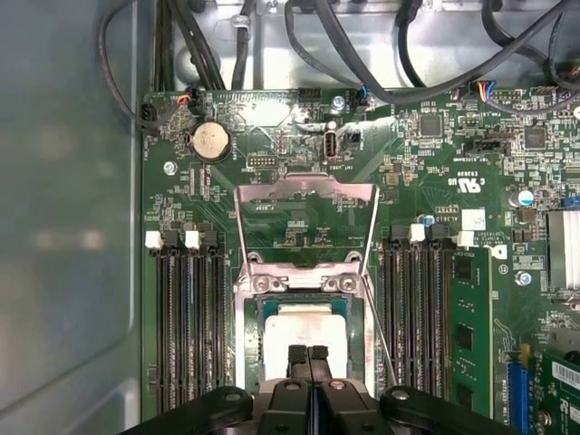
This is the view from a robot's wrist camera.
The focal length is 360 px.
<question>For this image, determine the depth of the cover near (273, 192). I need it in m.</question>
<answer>0.195 m.</answer>
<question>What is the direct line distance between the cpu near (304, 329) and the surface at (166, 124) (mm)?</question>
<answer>137 mm.</answer>
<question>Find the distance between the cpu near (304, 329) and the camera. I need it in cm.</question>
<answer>18.9 cm.</answer>
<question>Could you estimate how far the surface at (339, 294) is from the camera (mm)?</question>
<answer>193 mm.</answer>
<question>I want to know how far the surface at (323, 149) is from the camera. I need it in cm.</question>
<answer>20.0 cm.</answer>
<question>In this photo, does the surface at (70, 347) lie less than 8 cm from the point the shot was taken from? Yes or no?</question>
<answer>No.</answer>
